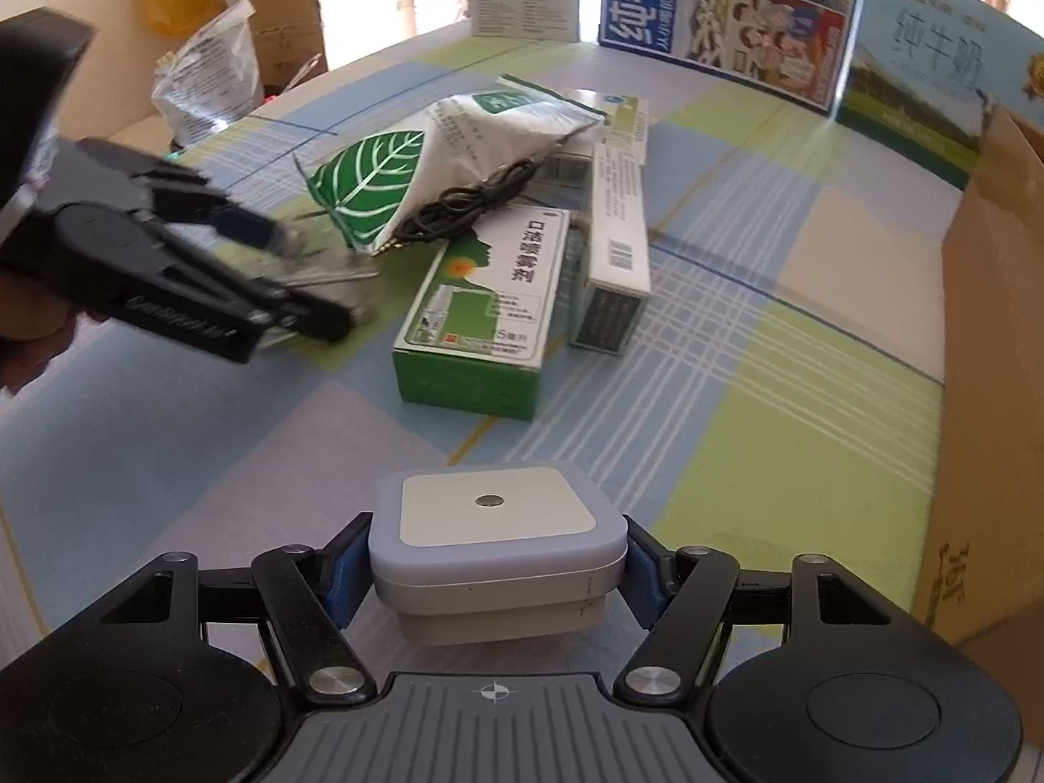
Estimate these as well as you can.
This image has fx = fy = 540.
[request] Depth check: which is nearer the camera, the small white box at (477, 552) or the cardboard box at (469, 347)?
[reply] small white box
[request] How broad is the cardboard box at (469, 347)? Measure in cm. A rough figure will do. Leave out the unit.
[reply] 5
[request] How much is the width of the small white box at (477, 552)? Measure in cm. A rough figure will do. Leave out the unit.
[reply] 5
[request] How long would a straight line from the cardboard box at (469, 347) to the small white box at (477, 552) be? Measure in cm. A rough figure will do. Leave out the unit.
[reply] 11
